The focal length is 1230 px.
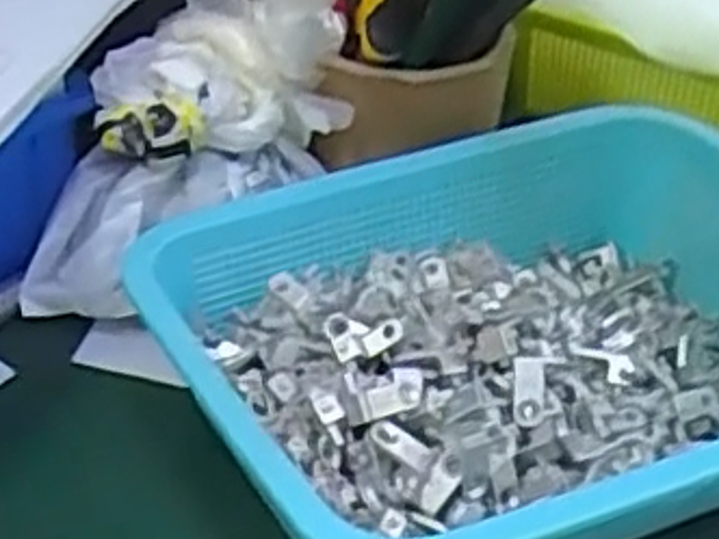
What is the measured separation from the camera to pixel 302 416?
0.404 m

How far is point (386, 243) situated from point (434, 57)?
83 mm

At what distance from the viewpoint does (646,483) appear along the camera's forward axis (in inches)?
15.26

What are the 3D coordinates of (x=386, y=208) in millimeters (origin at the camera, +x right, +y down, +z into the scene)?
(9, -24, 525)

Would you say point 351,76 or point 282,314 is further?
point 351,76

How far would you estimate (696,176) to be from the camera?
544mm

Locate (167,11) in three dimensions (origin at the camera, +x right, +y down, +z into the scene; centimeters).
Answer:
(-8.5, -11.3, 54.9)

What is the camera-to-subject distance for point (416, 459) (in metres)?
0.394

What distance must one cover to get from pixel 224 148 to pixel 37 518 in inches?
7.02

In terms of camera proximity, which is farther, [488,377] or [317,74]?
[317,74]

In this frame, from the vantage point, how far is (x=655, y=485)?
0.389 metres

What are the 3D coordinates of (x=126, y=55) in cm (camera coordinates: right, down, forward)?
(-10.2, -9.4, 54.1)

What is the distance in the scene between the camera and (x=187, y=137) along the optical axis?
1.691 ft

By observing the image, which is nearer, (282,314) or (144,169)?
(282,314)

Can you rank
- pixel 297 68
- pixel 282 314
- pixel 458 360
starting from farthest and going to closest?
pixel 297 68 > pixel 282 314 > pixel 458 360

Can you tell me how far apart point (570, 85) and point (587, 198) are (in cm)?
8.8

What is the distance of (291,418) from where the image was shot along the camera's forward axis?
403 millimetres

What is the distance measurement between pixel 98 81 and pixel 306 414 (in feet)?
0.675

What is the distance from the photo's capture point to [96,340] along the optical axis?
0.532m

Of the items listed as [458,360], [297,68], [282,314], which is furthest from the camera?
[297,68]

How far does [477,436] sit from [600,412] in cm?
5.8

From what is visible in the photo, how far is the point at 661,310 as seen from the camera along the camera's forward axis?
53.6 centimetres

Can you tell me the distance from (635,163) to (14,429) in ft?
0.923
